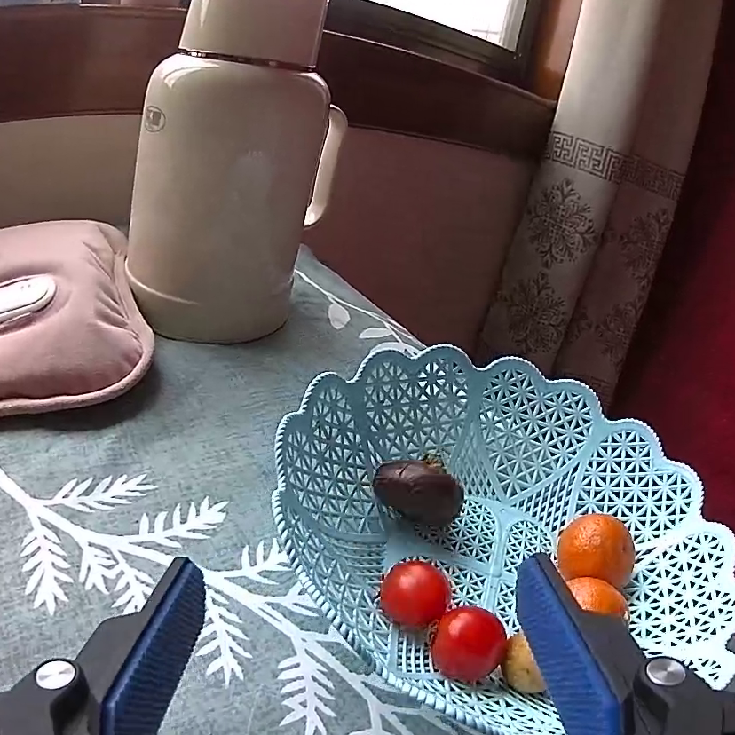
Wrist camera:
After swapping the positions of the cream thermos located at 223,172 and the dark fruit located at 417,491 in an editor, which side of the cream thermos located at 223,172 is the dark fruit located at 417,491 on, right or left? left
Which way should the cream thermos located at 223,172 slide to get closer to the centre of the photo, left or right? right
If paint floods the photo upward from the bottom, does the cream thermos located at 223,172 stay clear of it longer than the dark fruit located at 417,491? yes
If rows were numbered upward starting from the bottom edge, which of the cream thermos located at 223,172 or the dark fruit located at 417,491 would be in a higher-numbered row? the cream thermos
